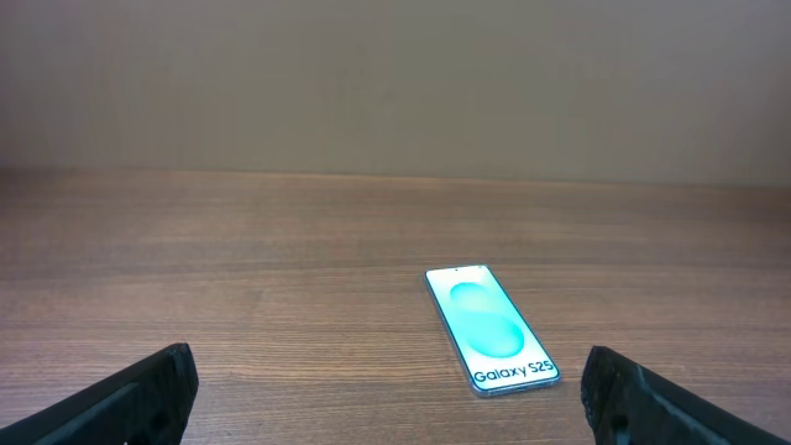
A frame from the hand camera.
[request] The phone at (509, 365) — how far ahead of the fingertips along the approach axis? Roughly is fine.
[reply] 16 centimetres
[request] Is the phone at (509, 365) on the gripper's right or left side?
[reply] right
